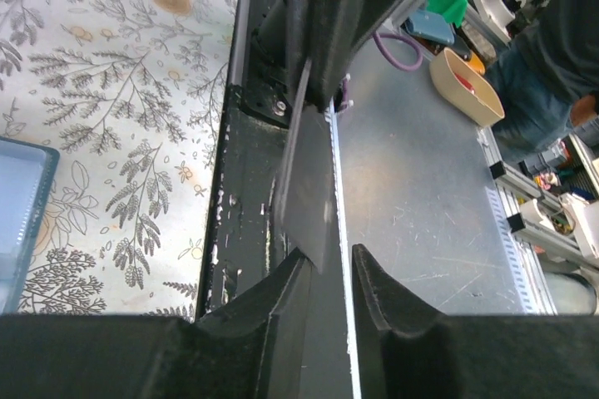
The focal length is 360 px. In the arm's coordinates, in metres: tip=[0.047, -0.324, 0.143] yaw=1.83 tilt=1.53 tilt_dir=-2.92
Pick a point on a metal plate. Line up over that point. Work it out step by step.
Metal plate: pixel (415, 183)
Going straight down, the gripper lands at: (210, 328)
Offset right in the picture ≈ 0.227 m
Offset up in the picture ≈ 0.234 m
Picture right, in the arm's axes = (cos(yaw), sin(yaw)) = (cos(1.83), sin(1.83)) = (-0.256, 0.967)
Picture up, in the arm's axes = (-sin(yaw), cos(yaw)) = (-0.967, -0.256)
Move = offset right · picture right + offset up · picture up = 0.227 · (-0.256, 0.967) + 0.234 · (-0.967, -0.256) = (-0.284, 0.160) m
Target = tip + move = (0.047, -0.324) + (-0.284, 0.160) = (-0.237, -0.164) m
Length of the move = √((-0.284)² + 0.160²) = 0.326 m
Lined up before moving (within 0.02 m)? 0.326 ≥ 0.02, so no
